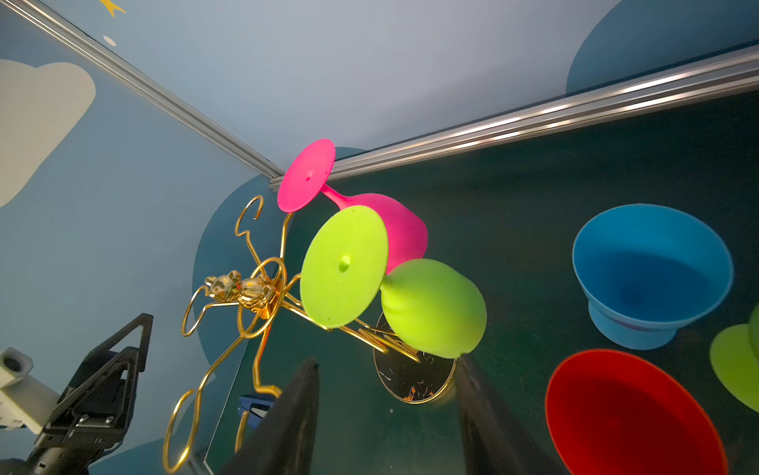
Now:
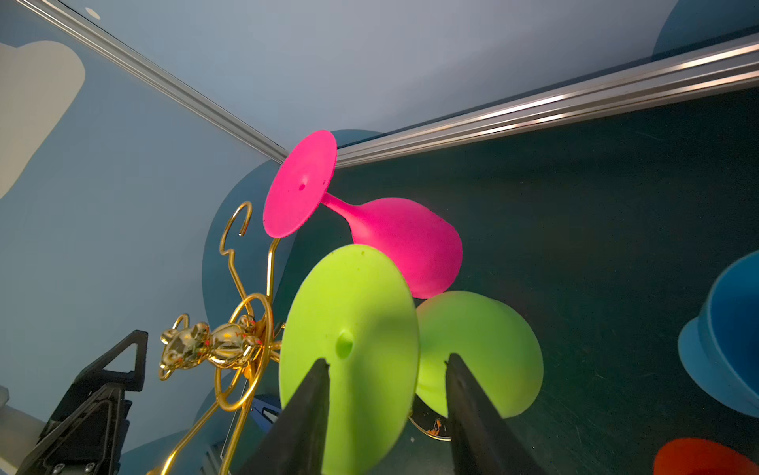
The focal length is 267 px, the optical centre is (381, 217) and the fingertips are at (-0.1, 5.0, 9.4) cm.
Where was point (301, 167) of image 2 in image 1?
[307, 164]
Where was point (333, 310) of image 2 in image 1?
[336, 246]
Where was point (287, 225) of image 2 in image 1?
[298, 203]
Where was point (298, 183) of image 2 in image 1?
[305, 176]
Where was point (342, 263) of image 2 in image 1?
[341, 217]
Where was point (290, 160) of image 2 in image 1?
[298, 160]
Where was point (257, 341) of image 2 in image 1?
[274, 288]
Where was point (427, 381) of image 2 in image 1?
[396, 304]
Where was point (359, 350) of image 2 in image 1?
[353, 268]
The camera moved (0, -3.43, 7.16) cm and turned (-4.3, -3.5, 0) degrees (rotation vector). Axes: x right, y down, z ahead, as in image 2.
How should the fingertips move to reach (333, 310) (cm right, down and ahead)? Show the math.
In image 1: (336, 246)
Lens distortion: small
Corrected for the turn = (336, 246) rotated by (4.3, 3.5, 0) degrees = (353, 226)
Shift in y = 226 - 310 = -84 px
Pixels from centre = 226 - 217 = 9 px
Depth = (focal length · move down - pixels from centre · move ahead) / shift = (267 · (-3.43) - 9 · 7.16) / (-84) = (-915.81 - 64.44) / (-84) = -980.25 / (-84) = 11.7 cm
Right of the camera ≈ -2.1 cm
Down from the camera ≈ 3.8 cm
Offset = (right, down, depth) - fingertips = (-2.1, 3.8, 11.7) - (-0.1, 5.0, 9.4) = (-2.0, -1.2, 2.3) cm
Between the fingers? no
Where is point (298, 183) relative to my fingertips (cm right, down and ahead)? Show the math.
In image 1: (305, 176)
Lens distortion: small, but non-square pixels can throw off triangulation
Depth by eye ≈ 18.6 cm
Right of the camera ≈ -5.8 cm
Down from the camera ≈ -2.2 cm
Offset = (right, down, depth) - fingertips = (-5.8, -2.2, 18.6) - (-0.1, 5.0, 9.4) = (-5.7, -7.2, 9.2) cm
Between the fingers? no
